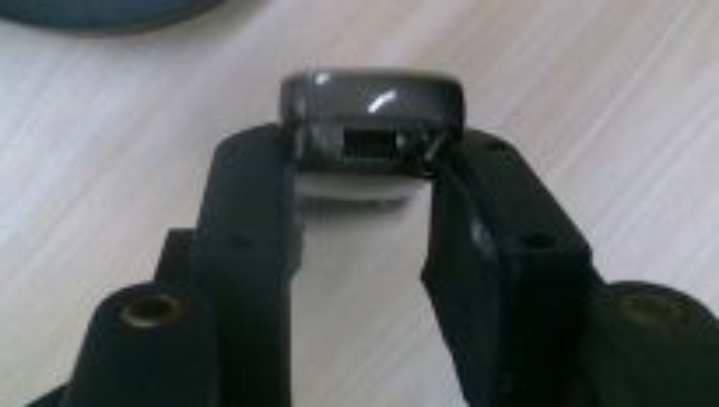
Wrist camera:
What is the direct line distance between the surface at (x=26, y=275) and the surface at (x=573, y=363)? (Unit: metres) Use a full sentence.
The distance separating the surface at (x=26, y=275) and the surface at (x=573, y=363) is roughly 0.185 metres.
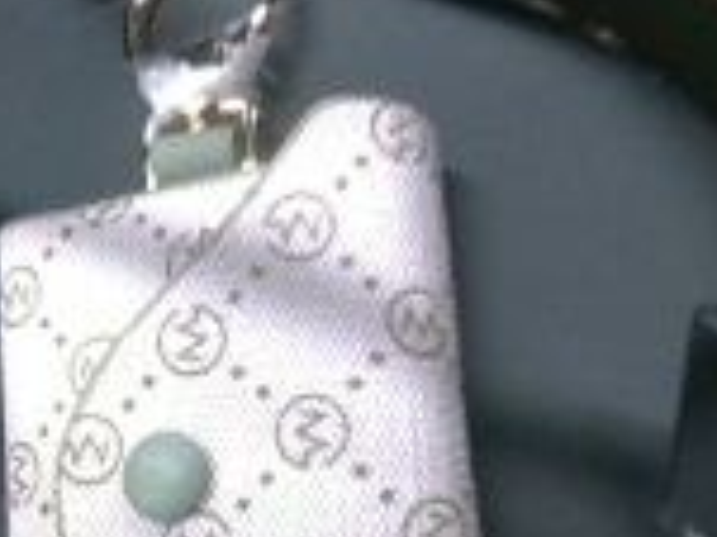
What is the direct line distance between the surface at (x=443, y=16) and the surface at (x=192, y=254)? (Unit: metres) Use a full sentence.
The distance separating the surface at (x=443, y=16) and the surface at (x=192, y=254) is roughly 0.053 metres.
